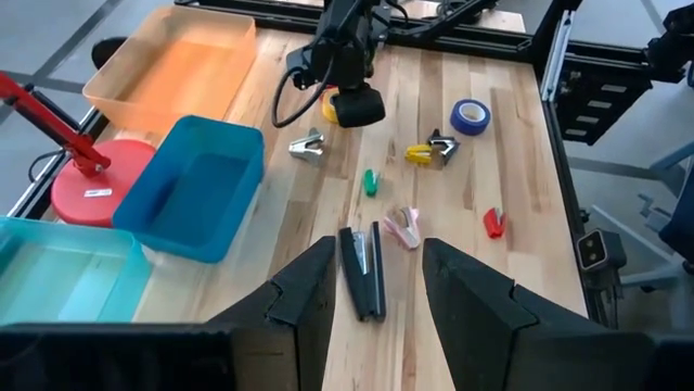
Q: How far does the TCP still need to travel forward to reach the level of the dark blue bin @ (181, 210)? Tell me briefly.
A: Looks like 35 centimetres.
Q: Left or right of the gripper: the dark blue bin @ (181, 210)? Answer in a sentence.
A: It's left for the dark blue bin @ (181, 210).
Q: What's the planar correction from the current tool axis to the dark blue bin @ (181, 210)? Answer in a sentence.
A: Move the gripper 24 centimetres to the left and 13 centimetres down.
